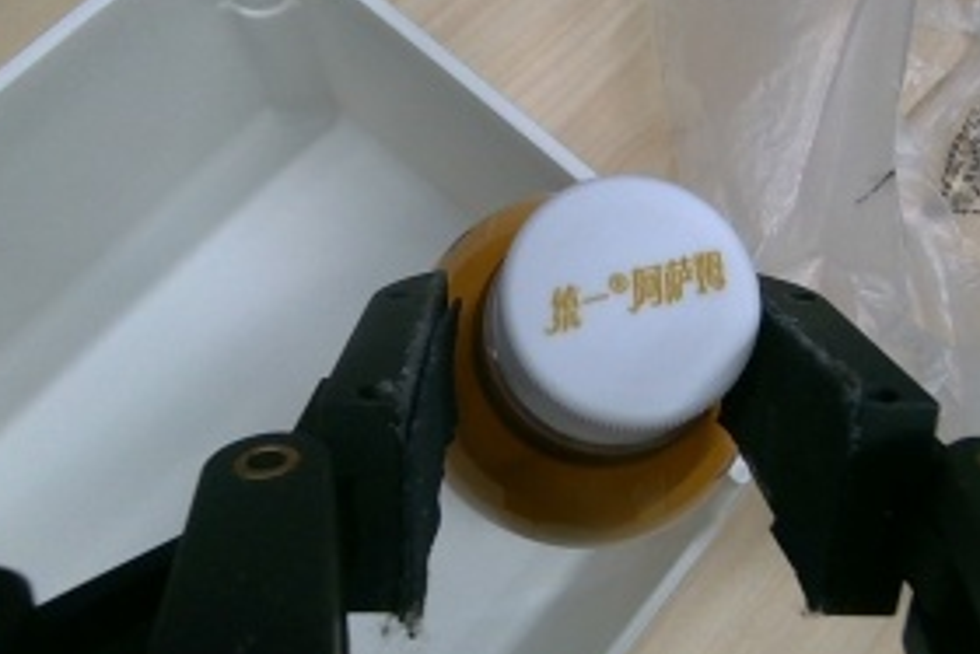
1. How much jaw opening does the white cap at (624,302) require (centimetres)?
Approx. 3 cm
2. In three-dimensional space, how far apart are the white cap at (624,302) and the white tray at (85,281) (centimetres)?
Approx. 22 cm
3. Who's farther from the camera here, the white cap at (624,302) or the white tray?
The white tray
